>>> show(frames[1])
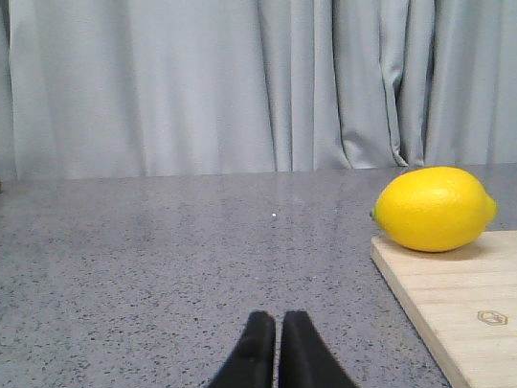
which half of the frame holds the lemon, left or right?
right
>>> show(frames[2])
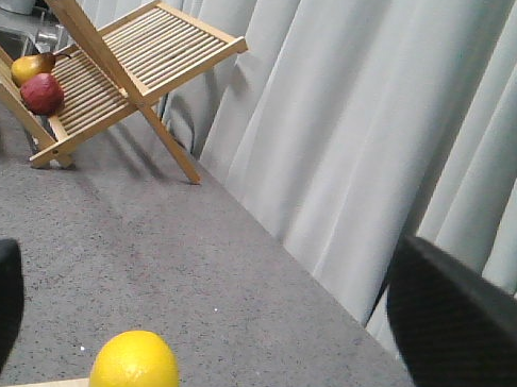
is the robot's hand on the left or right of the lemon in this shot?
right
